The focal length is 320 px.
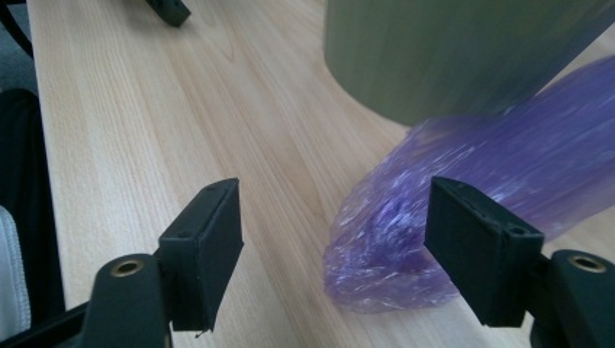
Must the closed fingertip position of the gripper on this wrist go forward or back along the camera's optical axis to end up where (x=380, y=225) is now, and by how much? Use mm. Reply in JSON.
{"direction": "forward", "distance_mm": 49}

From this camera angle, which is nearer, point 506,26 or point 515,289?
point 515,289

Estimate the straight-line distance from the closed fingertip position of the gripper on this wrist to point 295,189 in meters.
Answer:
0.07

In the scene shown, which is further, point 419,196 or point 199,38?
point 199,38

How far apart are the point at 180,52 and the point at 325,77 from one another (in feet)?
0.36

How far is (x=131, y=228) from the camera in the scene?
155 mm

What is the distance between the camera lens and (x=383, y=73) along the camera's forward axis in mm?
194

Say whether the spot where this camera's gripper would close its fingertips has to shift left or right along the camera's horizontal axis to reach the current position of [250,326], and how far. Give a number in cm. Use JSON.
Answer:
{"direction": "left", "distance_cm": 3.3}

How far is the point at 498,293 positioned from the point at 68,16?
1.074 ft

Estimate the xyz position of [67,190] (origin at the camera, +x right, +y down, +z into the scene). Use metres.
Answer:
(-0.124, 0.009, 0.163)

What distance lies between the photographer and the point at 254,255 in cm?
15.2

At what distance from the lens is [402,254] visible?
5.87 inches

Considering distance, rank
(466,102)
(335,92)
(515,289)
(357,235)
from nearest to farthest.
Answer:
(515,289) → (357,235) → (466,102) → (335,92)

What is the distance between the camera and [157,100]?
0.670ft

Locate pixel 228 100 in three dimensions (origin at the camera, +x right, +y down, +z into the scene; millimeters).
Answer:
(-52, -49, 209)

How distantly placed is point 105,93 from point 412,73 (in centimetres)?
19.4

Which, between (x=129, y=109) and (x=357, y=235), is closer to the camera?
(x=357, y=235)

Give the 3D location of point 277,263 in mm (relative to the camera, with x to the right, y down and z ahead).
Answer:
(-14, 43, 151)

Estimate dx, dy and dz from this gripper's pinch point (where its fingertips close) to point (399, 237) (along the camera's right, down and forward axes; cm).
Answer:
(3.7, 2.4, 4.3)

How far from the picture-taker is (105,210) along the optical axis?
159 millimetres

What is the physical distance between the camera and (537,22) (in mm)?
141

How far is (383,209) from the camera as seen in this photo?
0.17m

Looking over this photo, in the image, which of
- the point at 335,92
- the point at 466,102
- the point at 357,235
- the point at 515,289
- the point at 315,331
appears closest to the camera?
the point at 515,289

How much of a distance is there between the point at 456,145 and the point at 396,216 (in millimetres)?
66

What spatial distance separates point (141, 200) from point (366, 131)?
13.9 centimetres

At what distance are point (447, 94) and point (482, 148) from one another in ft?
0.13

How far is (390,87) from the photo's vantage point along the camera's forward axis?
19.7 centimetres
